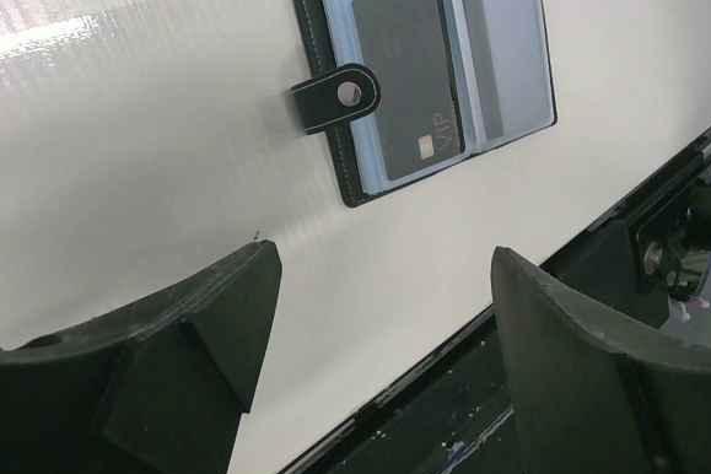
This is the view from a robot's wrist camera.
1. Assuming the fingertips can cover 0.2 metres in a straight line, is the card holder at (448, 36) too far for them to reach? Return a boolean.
False
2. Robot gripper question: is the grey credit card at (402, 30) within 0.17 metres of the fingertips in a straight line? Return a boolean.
True
